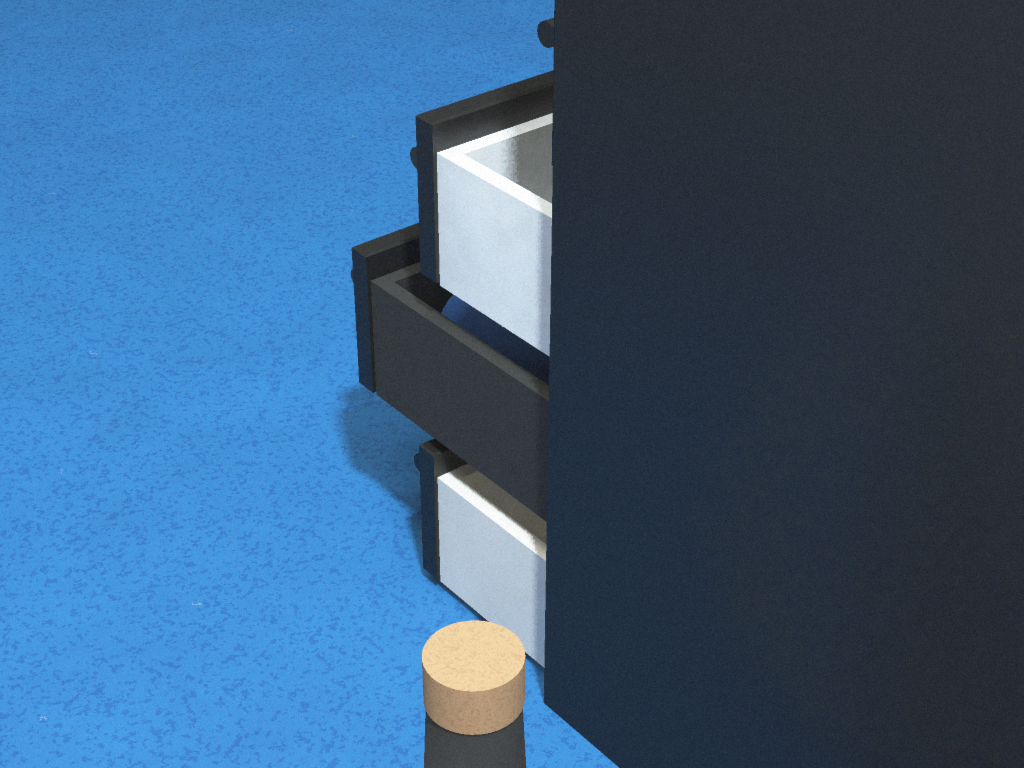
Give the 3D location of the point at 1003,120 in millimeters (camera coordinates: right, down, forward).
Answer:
(137, -74, 475)

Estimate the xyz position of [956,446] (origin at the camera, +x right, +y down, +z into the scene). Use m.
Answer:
(0.139, 0.020, 0.533)

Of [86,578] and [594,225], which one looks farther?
[86,578]

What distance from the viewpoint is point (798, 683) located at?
2.103 ft

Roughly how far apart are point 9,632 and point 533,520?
0.879ft

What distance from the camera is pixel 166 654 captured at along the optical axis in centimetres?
83.0

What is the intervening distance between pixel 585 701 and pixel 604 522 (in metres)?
0.108

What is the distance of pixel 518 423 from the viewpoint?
2.475 feet

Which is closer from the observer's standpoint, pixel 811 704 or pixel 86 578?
pixel 811 704

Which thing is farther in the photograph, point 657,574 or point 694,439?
point 657,574

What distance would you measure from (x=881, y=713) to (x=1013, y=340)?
17.0 cm

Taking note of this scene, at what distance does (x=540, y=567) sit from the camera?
0.783 metres

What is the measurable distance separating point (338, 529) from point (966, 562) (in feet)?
1.431

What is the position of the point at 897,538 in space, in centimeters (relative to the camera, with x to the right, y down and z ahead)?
(12.9, 5.2, 57.0)

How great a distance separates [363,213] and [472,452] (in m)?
0.454

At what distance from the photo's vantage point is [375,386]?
2.781 ft

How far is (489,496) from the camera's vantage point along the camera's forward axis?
850 millimetres

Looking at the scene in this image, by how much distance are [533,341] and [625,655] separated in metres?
0.141

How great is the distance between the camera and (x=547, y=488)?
733 millimetres

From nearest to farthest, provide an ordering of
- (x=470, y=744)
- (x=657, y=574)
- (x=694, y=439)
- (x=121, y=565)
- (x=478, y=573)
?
(x=470, y=744), (x=694, y=439), (x=657, y=574), (x=478, y=573), (x=121, y=565)

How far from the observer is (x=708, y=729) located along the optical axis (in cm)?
70.0

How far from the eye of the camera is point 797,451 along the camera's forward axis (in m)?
0.594

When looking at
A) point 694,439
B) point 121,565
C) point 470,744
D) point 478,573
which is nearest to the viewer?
point 470,744
